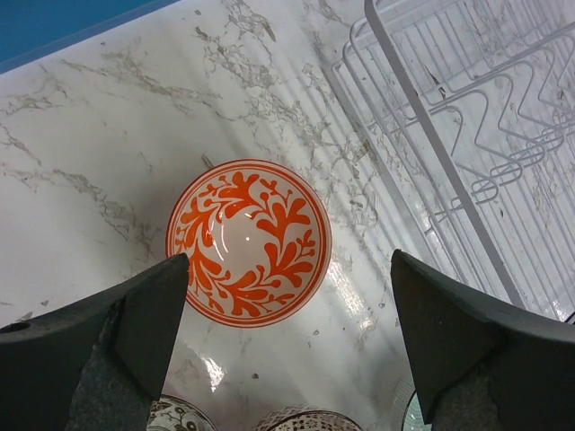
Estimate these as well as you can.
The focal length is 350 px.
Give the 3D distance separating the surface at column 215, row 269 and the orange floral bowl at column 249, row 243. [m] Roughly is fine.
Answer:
0.03
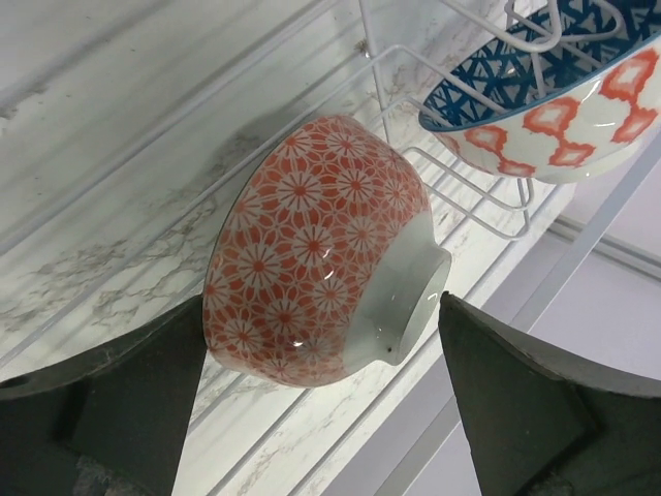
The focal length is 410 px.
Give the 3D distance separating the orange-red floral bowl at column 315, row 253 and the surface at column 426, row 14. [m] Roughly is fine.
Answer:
0.17
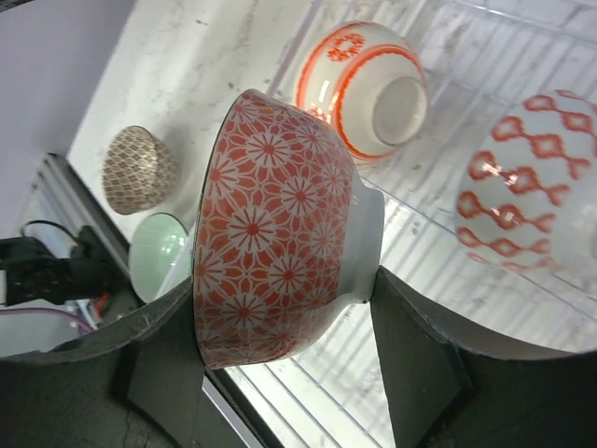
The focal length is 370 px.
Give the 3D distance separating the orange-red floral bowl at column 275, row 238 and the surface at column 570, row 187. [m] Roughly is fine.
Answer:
0.16
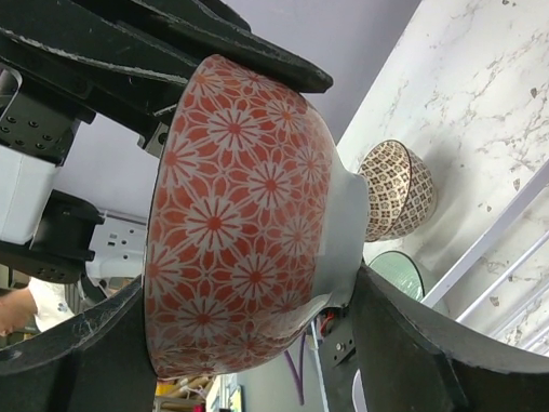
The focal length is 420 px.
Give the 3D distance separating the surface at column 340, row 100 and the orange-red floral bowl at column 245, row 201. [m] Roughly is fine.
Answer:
0.70
